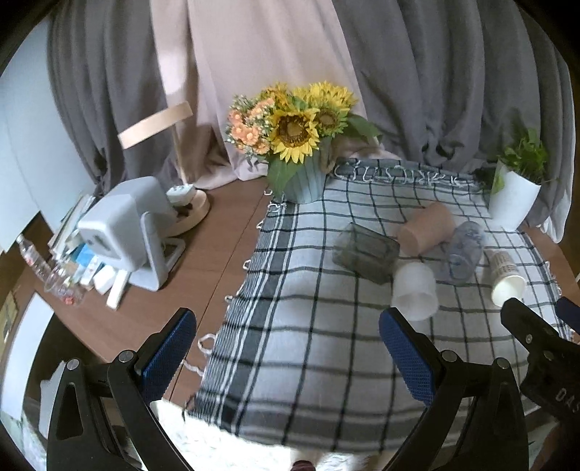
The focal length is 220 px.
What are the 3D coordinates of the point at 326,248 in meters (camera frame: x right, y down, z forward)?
(0.071, 0.004, 0.401)

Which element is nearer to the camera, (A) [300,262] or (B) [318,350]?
(B) [318,350]

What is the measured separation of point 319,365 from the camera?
0.256 m

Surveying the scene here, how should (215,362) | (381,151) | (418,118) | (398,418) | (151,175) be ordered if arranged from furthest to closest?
(151,175) > (381,151) > (418,118) > (215,362) > (398,418)

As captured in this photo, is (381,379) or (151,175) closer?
(381,379)

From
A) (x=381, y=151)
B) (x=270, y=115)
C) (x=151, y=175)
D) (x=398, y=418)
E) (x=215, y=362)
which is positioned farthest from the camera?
(x=151, y=175)

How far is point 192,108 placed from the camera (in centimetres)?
52.0

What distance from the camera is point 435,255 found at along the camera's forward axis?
0.350 metres

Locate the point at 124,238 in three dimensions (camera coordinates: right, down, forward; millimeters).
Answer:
(-261, -12, 289)

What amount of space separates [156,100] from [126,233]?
19.71 inches

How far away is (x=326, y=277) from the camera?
35.6 cm

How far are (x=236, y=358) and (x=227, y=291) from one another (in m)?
0.125

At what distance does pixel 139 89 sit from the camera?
16.80 inches

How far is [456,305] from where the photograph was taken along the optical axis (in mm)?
273

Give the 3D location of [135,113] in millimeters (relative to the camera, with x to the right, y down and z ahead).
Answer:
(-462, -402, 469)

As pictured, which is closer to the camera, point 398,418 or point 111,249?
point 398,418

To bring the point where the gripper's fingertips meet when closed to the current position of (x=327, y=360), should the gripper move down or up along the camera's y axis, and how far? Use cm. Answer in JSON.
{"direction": "down", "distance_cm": 11.4}

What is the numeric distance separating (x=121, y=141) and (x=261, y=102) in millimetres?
308

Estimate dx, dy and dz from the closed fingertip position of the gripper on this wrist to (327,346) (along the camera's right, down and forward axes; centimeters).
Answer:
(5.4, 9.9, 14.4)

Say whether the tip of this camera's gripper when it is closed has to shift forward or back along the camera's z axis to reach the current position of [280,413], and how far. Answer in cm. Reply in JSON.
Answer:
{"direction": "forward", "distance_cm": 8.5}

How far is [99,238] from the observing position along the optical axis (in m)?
0.279

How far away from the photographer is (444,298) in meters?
0.287

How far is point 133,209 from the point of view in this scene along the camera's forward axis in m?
0.302

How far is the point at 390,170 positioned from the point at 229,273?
483 mm

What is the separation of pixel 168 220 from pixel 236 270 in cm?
16.9

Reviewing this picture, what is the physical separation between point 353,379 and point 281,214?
0.367 metres

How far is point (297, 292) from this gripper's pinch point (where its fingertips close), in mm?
218
